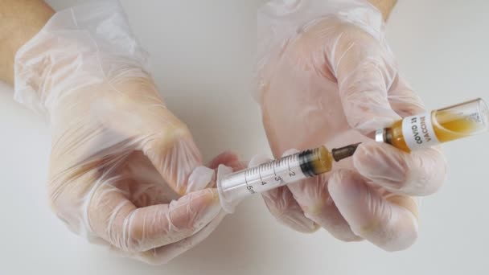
how long is the vial of vaccine at (x=437, y=126) actually, not in the image
Answer in centimeters.
Answer:
5.8
Do you think the vial label at (x=419, y=131) or the syringe at (x=275, y=174) is closer to the camera?
Answer:
vial label
How broad is the syringe at (x=275, y=174)? Answer in centimeters.
Answer:
1.5
Let's figure out how wide the vial of vaccine at (x=437, y=126) is. Answer in centimeters.
Answer:
1.6
For a two-finger grasp, how wide is the vial label at (x=419, y=131)? Answer in centimeters.
Answer:
1.6
Measure how far the syringe at (x=275, y=174) and the vial label at (x=419, y=131) are from each other. Answer in centimeters.
Answer:
9.3
